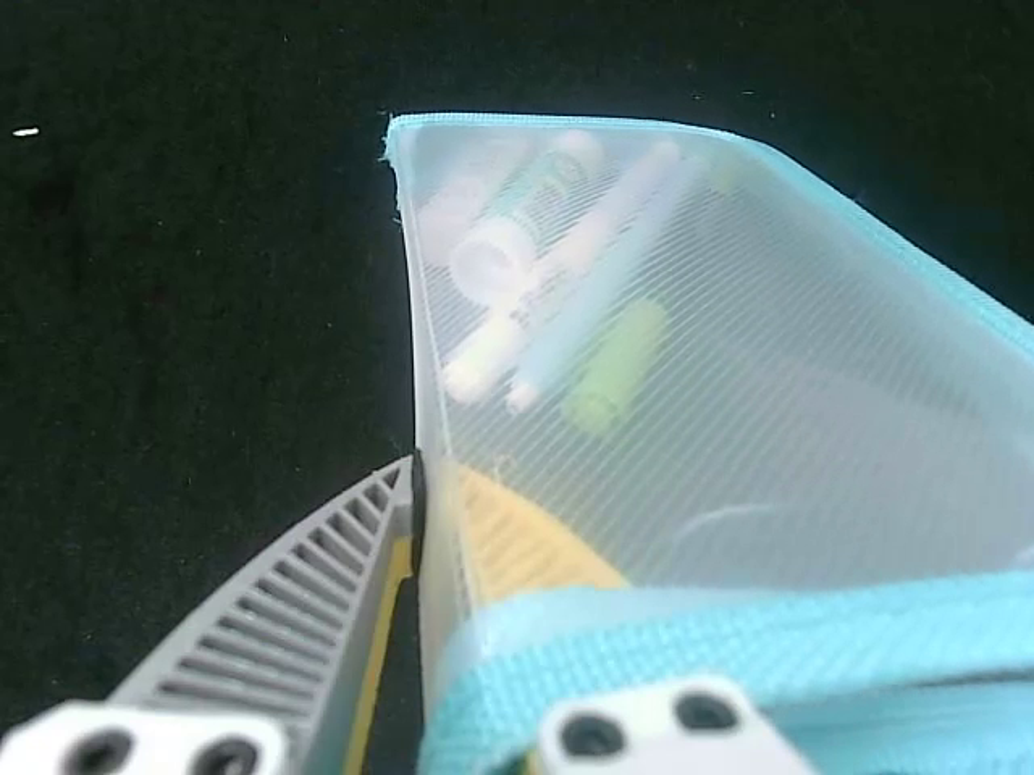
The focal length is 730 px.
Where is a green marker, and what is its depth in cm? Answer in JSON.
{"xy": [616, 365], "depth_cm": 22.8}
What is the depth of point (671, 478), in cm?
21.1
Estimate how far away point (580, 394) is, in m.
0.223
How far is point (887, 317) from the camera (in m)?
0.239
